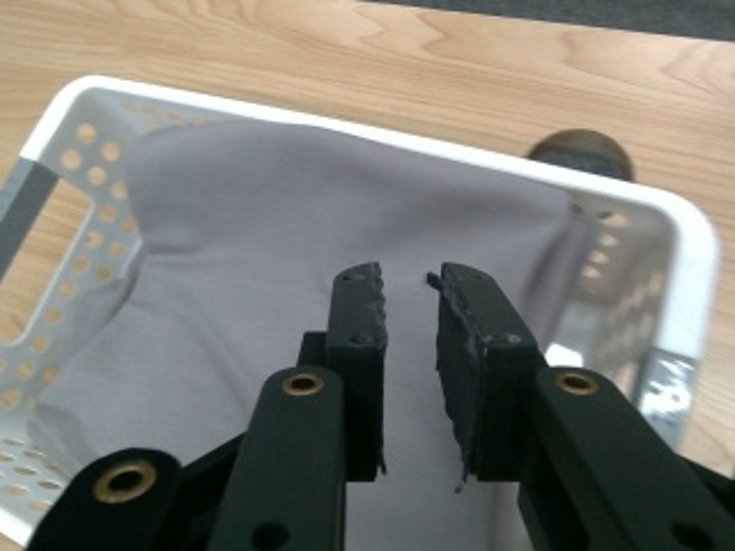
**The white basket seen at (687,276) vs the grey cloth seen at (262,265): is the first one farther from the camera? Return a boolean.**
false

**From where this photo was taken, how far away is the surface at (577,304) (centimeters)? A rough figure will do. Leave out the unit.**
21

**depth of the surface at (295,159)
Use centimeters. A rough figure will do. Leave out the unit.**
20

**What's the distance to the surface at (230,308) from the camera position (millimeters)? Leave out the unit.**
230

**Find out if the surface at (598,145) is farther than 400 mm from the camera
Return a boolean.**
false

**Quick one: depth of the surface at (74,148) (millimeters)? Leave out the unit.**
231

